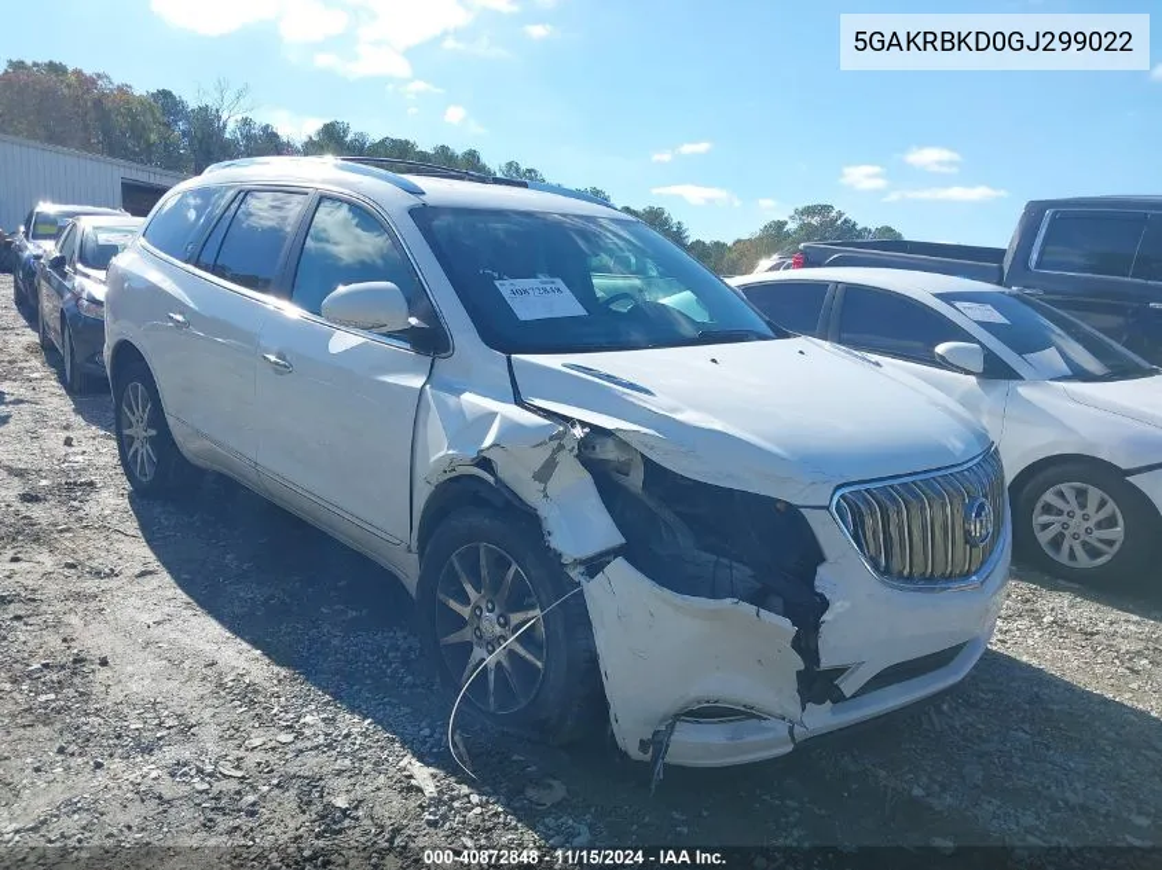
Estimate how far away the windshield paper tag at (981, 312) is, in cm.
561.3
